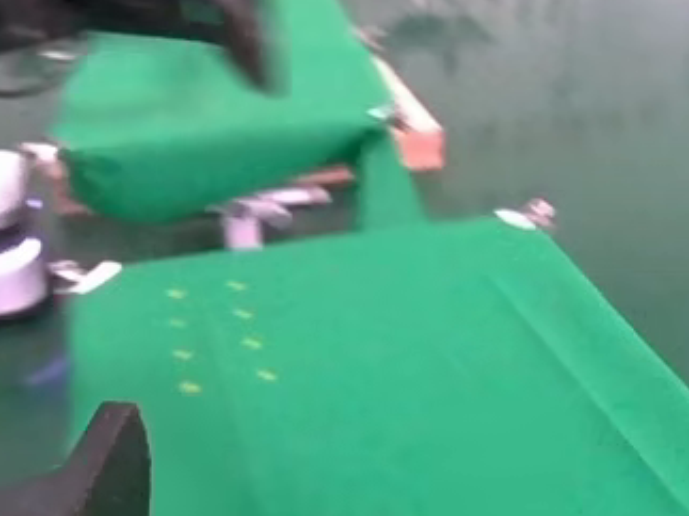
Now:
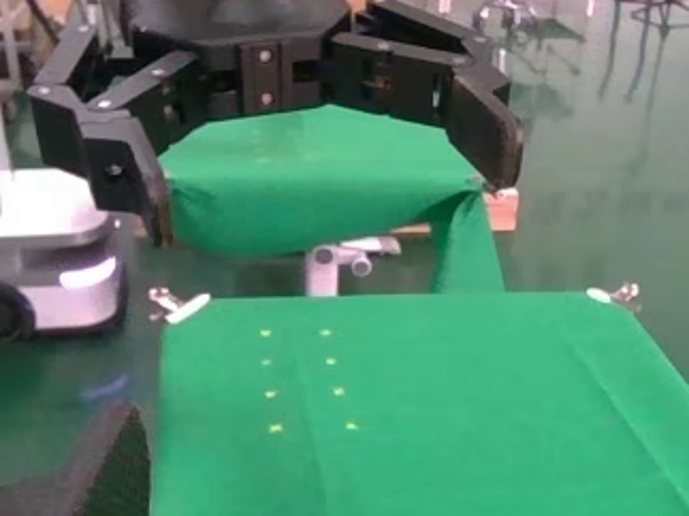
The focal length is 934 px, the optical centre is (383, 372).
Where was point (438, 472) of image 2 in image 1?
[357, 413]
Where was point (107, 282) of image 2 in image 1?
[32, 265]
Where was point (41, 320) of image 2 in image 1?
out of view
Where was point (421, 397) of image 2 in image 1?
[337, 340]
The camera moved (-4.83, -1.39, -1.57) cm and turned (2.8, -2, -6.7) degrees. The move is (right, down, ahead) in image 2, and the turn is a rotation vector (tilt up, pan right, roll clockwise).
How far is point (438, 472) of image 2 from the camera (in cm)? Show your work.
Match in image 1: (357, 413)
Lens distortion: small
Corrected for the turn = (357, 413) rotated by (-2.8, 2, 6.7) degrees = (382, 457)
Parallax in x = 382 − 438 = -56 px
Pixels from centre = 382 − 383 = -1 px
Depth = (focal length × move right − pixels from centre × move ahead) ÷ parallax = (934 × (-4.83) − (-1) × (-1.57)) ÷ (-56) = (-4511.22 − 1.57) ÷ (-56) = -4512.79 ÷ (-56) = 80.6 cm
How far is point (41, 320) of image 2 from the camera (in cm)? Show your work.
Match in image 1: out of view, so can't triangulate
Depth by eye ≈ 183.3 cm
